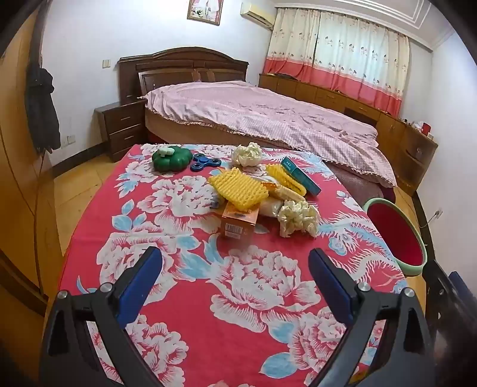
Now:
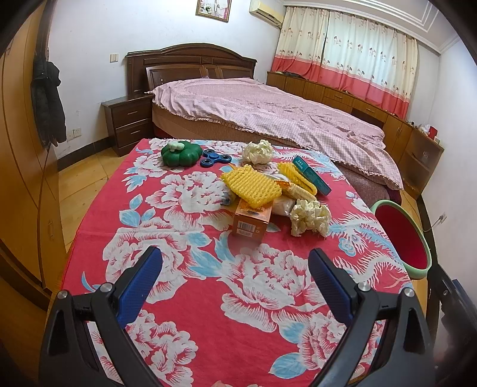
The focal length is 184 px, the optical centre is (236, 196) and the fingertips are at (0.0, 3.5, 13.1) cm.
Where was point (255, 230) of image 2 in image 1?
[242, 232]
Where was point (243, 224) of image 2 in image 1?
[230, 226]
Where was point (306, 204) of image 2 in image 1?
[294, 205]
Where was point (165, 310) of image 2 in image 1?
[157, 311]
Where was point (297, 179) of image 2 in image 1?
[285, 180]
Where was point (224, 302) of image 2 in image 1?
[214, 303]
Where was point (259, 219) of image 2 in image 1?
[246, 221]
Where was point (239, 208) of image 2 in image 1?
[226, 211]
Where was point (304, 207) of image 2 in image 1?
[292, 207]
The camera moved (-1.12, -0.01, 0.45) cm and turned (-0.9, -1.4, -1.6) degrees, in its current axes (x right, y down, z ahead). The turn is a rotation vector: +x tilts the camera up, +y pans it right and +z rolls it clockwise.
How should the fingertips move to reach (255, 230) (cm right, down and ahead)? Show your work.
In image 1: (242, 232)
Lens distortion: small
Corrected for the turn = (242, 232) rotated by (0.9, 1.4, 1.6) degrees = (246, 229)
Shift in x = 246 - 255 = -9 px, too small to triangulate
Depth: about 23.0 cm
Right of the camera = (x - centre x) * depth / focal length = (255 - 236) * 23.0 / 184 = 2.4 cm
Down from the camera = (y - centre y) * depth / focal length = (230 - 196) * 23.0 / 184 = 4.2 cm
Offset = (right, down, depth) - fingertips = (2.4, 4.2, 23.0) - (0.0, 3.5, 13.1) = (2.4, 0.7, 9.9) cm
Between the fingers? no
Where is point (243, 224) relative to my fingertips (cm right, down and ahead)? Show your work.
In image 1: (230, 226)
Lens distortion: small
Corrected for the turn = (230, 226) rotated by (0.9, 1.4, 1.6) degrees = (234, 223)
Shift in x = 234 - 243 = -9 px, too small to triangulate
Depth: about 23.0 cm
Right of the camera = (x - centre x) * depth / focal length = (243 - 236) * 23.0 / 184 = 0.9 cm
Down from the camera = (y - centre y) * depth / focal length = (224 - 196) * 23.0 / 184 = 3.5 cm
Offset = (right, down, depth) - fingertips = (0.9, 3.5, 23.0) - (0.0, 3.5, 13.1) = (0.9, 0.0, 9.9) cm
Between the fingers? no
